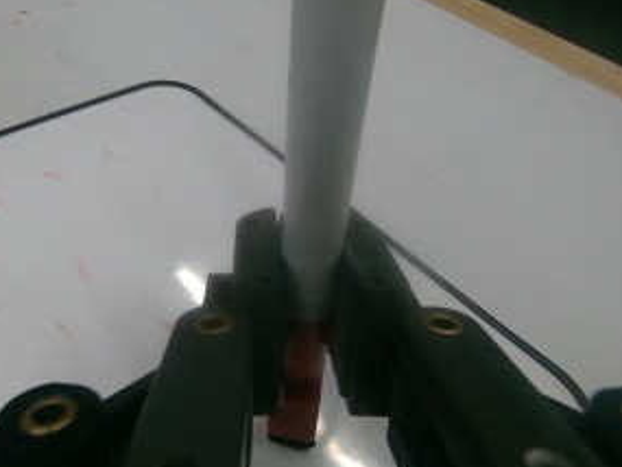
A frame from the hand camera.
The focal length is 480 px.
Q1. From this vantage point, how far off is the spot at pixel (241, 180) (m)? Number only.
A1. 0.173

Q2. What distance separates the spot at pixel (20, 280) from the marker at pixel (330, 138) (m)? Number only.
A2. 0.104

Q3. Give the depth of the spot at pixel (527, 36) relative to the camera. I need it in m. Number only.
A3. 0.361

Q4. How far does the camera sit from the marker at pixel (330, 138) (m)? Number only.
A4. 0.073

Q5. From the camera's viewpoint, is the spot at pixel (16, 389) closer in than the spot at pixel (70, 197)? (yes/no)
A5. Yes.

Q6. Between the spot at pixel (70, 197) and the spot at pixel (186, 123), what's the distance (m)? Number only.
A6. 0.058

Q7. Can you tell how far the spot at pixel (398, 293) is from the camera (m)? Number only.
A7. 0.078

